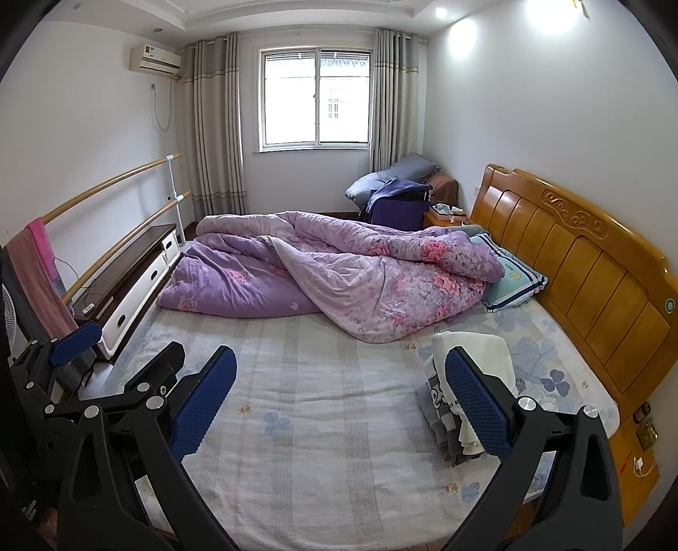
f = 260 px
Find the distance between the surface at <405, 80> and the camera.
2.436 m
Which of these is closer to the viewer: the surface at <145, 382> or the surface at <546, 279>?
The surface at <145, 382>
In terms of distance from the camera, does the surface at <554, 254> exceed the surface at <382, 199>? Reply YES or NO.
NO
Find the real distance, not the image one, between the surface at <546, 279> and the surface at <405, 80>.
2.783 m
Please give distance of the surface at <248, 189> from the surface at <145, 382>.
3.387 m
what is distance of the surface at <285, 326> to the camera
1.034 m
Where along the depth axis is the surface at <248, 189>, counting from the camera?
3.096 m
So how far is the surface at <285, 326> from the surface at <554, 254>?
1.380 m
